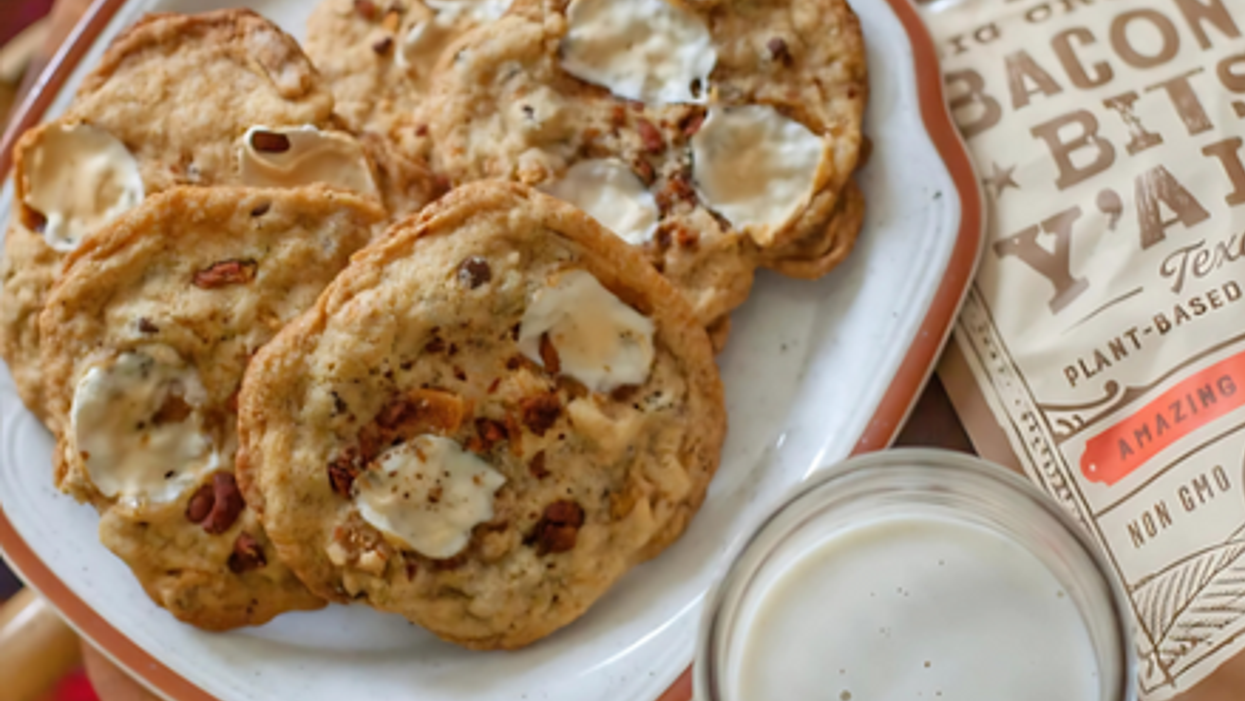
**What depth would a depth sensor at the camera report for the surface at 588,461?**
42.9 centimeters

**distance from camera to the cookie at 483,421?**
41.9 centimeters

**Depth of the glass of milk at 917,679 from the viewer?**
41.6 centimeters

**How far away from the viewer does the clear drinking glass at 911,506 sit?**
43.0 centimeters

